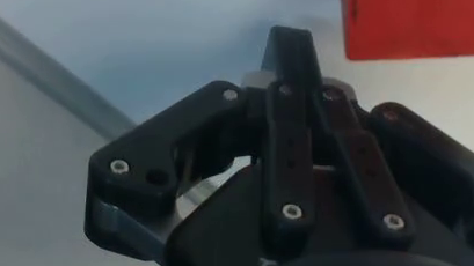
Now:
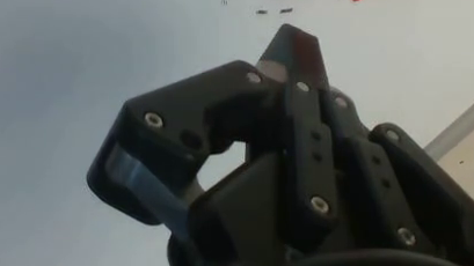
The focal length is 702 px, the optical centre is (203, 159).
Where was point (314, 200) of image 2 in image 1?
moved
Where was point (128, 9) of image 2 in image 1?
out of view
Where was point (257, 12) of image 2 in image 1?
out of view
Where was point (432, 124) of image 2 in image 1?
out of view
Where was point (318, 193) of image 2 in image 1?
moved
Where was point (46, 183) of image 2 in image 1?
out of view
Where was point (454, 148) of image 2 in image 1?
out of view
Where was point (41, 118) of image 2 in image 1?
out of view
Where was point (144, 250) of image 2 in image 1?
out of view
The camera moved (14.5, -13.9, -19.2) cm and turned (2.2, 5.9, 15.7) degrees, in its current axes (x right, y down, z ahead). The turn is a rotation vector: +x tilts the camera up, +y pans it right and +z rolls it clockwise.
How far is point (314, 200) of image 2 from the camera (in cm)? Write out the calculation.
Match in image 1: it moved, so can't triangulate
Depth ~ 15.1 cm
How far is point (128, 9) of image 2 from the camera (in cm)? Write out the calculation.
Match in image 1: out of view, so can't triangulate
Depth ~ 34.9 cm
